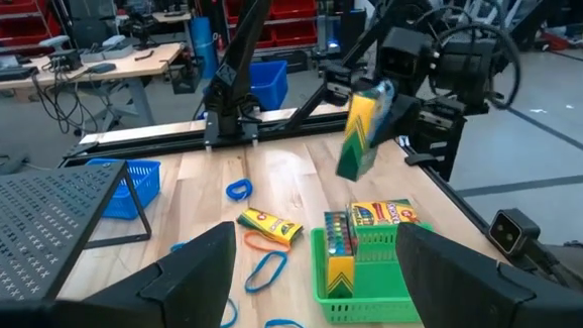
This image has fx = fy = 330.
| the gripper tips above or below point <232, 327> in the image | above |
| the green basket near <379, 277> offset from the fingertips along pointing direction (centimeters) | 25.7 |
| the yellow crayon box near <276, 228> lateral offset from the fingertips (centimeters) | left by 3.0 |
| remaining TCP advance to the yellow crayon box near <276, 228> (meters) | 0.338 |
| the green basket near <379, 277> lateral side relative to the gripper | right |
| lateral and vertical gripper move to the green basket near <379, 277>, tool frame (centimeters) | right by 10.6, then down by 20.2 |
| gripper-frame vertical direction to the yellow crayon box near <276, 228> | down |
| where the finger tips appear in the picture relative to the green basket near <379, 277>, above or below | above |
